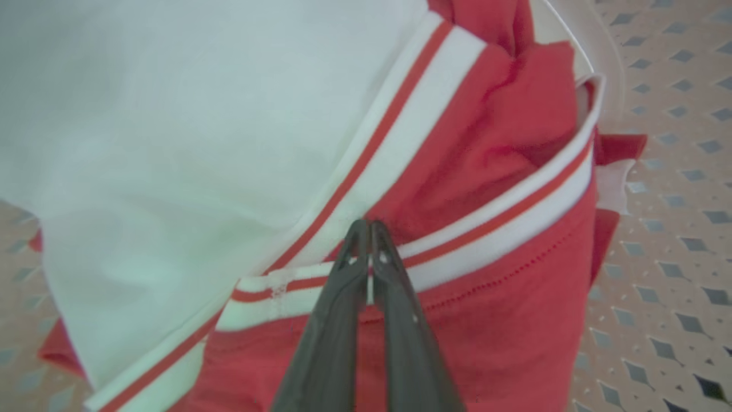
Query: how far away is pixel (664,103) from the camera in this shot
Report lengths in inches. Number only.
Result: 4.1
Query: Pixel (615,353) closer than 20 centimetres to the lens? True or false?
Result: true
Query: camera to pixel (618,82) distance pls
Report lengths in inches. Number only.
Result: 4.6
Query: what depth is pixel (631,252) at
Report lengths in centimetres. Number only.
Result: 10.6
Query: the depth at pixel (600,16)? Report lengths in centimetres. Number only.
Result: 10.7
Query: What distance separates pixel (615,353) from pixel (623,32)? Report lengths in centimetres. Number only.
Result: 12.7
